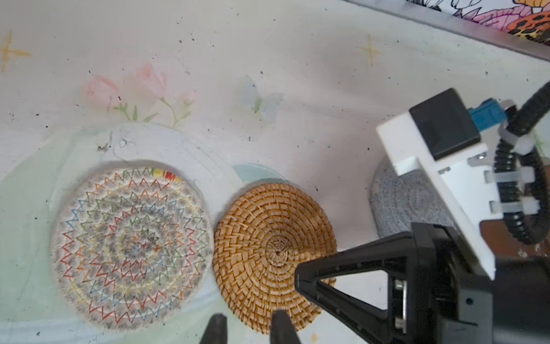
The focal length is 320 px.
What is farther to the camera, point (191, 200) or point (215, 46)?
point (215, 46)

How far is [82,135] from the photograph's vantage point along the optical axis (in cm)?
22.4

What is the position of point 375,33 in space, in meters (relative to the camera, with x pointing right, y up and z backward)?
(0.110, 0.144, -0.356)

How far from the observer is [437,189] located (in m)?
0.181

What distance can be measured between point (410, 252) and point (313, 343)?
0.124m

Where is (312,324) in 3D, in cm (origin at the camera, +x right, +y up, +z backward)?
(2.9, -11.3, -26.7)

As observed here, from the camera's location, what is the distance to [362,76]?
33.7 cm

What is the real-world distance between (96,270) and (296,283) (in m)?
0.134

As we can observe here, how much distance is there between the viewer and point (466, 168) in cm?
18.7

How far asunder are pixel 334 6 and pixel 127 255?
0.993 feet

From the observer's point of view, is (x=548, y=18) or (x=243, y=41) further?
(x=548, y=18)

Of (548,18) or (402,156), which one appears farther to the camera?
(548,18)

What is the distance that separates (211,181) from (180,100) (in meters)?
0.068

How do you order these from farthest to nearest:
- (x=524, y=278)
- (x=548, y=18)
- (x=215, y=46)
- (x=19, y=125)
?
(x=548, y=18) → (x=215, y=46) → (x=19, y=125) → (x=524, y=278)

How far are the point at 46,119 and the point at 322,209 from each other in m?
0.224

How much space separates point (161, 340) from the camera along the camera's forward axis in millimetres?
223

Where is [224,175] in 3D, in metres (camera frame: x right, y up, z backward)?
(-0.042, -0.002, -0.261)

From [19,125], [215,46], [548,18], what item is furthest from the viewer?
[548,18]

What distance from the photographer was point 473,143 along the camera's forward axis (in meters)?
0.177

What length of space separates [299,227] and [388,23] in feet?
0.815

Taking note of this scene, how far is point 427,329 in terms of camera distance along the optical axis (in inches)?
7.02

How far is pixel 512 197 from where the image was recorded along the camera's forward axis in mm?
184

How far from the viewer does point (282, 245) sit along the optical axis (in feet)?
0.869
